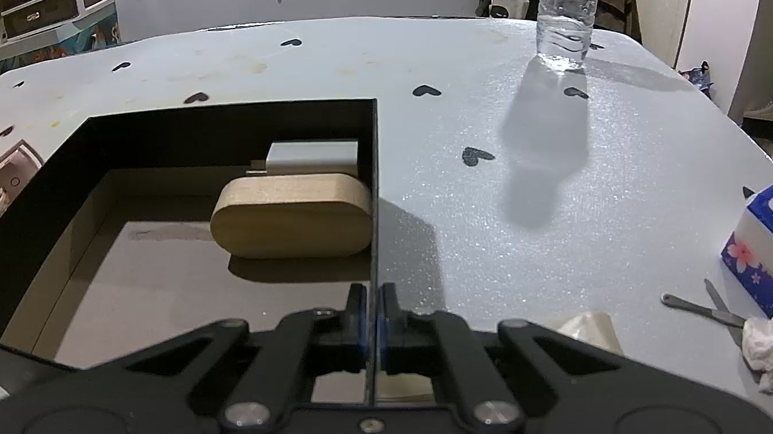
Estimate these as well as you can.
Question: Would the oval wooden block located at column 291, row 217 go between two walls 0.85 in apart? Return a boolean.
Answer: false

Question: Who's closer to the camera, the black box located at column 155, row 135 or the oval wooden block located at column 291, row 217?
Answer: the oval wooden block

